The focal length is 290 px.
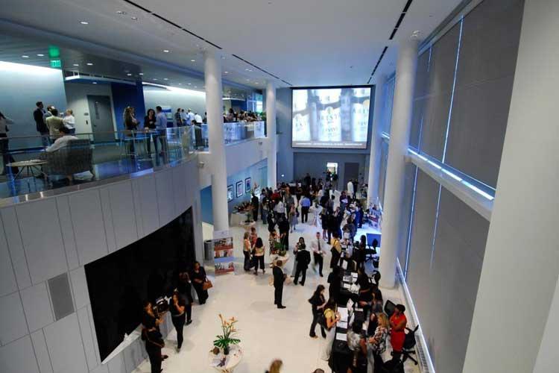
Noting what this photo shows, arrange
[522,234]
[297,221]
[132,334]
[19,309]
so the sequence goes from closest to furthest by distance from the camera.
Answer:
1. [522,234]
2. [19,309]
3. [132,334]
4. [297,221]

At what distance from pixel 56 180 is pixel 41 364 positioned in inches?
121

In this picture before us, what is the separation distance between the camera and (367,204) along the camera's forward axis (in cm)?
1712

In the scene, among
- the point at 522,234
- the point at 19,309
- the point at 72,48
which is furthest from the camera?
the point at 72,48

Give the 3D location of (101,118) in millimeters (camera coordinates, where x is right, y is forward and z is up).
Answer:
(-8471, 13953, 3215)

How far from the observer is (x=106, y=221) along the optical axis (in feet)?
18.3

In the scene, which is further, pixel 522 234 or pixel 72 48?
pixel 72 48

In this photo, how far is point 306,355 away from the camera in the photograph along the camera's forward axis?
641 centimetres

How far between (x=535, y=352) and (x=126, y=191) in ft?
21.0

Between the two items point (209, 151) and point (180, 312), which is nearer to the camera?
point (180, 312)

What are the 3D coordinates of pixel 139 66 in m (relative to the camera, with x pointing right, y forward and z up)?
(-5.41, 11.27, 4.63)

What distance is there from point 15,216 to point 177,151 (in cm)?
516

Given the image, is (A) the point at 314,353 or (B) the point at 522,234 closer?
(B) the point at 522,234

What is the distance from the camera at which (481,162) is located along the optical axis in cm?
411

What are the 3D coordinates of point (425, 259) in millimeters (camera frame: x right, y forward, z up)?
(3380, 6758, -1677)

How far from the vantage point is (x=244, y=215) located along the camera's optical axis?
14742 millimetres

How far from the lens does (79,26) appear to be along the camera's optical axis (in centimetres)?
744

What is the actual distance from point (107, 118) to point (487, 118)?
50.3 ft

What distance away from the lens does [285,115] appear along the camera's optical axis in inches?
871

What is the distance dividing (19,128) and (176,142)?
5.53m

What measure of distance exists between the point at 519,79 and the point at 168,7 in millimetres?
5903

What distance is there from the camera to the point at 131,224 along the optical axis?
6.17m

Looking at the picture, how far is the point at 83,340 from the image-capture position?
5281 millimetres
